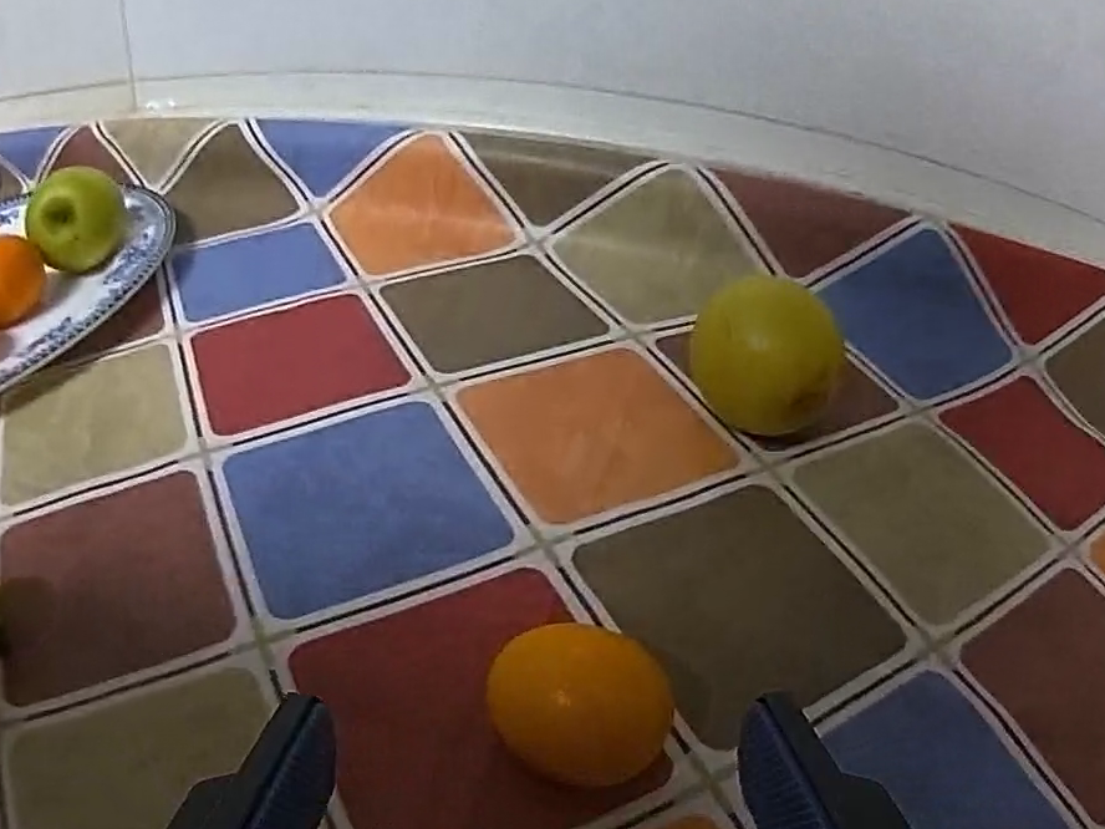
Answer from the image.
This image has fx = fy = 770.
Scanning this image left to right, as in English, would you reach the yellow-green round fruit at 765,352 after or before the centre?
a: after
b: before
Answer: a
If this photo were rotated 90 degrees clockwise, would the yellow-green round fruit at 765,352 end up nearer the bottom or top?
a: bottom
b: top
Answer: a
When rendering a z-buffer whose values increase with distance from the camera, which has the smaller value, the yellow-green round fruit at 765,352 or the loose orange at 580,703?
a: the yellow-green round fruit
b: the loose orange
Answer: b
